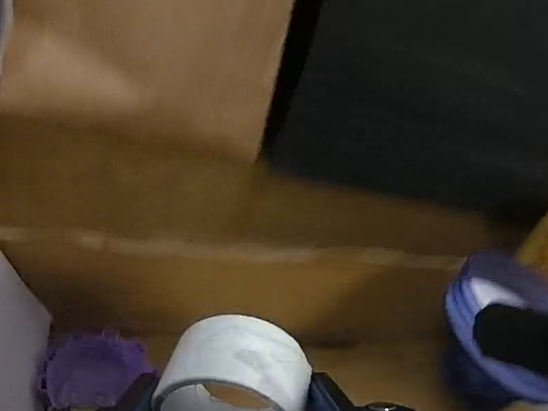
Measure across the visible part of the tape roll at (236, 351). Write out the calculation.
True size ≈ 3.9 cm
Opposite edges: (161, 377), (305, 405)
Size in the image = √((305 − 161)² + (405 − 377)²) = 147 px
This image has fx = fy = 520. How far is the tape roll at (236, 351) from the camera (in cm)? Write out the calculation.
Distance = focal length × true size ÷ size in the image = 520 × 3.9 ÷ 147 = 13.8 cm
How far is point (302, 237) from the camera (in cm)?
33.5
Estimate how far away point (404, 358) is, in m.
0.28
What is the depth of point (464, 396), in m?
0.27
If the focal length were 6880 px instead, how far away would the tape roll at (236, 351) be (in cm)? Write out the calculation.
Distance = focal length × true size ÷ size in the image = 6880 × 3.9 ÷ 147 = 182.5 cm
